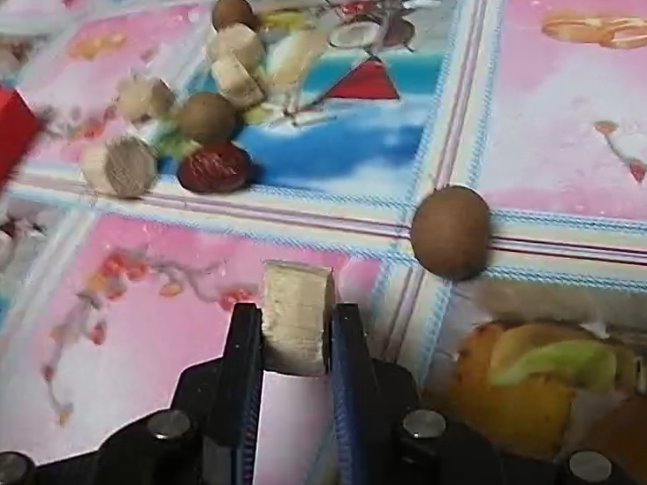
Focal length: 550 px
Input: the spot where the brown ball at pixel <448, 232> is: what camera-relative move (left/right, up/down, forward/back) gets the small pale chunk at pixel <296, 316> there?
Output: Right 4.0cm, up 1.5cm, forward 2.4cm.
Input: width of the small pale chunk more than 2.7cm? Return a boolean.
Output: False
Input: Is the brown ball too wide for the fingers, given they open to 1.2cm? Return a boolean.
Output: True
